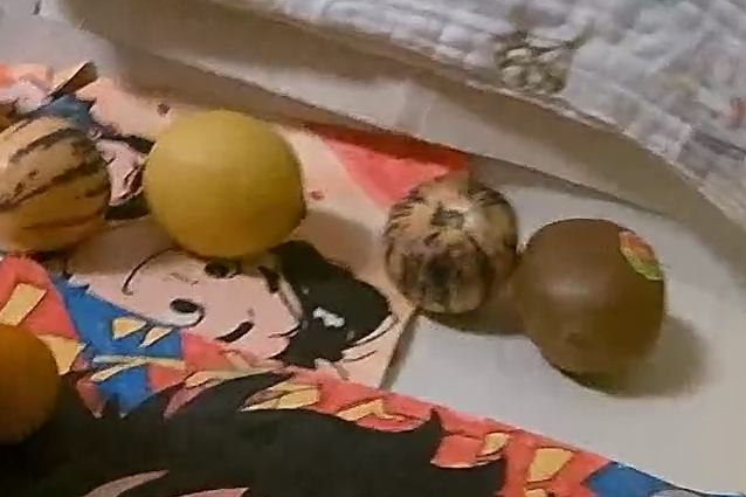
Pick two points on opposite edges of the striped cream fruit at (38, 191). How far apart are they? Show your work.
True size ≈ 4.7 cm
Opposite edges: (38, 118), (38, 253)
Size in the image = 253 - 118 = 135 px
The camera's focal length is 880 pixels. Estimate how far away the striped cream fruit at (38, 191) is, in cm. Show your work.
Depth = focal length · true size / size in the image = 880 · 4.7 / 135 = 30.6 cm
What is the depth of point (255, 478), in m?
0.234
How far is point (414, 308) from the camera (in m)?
0.321
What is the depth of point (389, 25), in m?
0.340
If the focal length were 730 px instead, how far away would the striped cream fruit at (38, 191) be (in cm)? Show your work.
Depth = focal length · true size / size in the image = 730 · 4.7 / 135 = 25.4 cm
